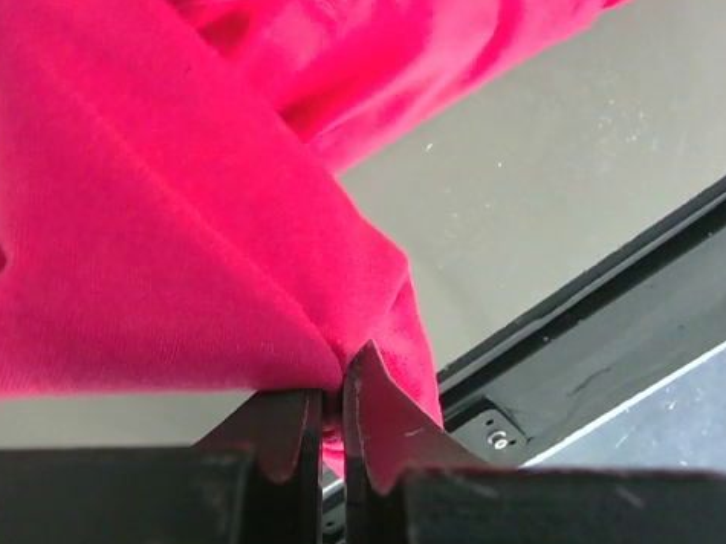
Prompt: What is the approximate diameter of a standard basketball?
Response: A standard basketball is approximately 24 centimetres in diameter.

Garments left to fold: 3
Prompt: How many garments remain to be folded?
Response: 3 garments.

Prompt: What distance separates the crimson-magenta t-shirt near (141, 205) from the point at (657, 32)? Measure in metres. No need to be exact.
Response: 0.25 metres.

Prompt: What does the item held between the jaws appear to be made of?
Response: Soft woven or knitted fabric.

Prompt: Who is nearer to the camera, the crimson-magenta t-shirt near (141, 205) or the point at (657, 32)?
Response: The crimson-magenta t-shirt near (141, 205).

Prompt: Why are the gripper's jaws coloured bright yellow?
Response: They are dark, not yellow.

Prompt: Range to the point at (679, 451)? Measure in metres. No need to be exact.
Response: 0.55 metres.

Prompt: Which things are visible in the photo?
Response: Fabric, gripper jaws, a pale surface, a dark frame and a screw.

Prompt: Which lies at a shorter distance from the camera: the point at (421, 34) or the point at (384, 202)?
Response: The point at (421, 34).

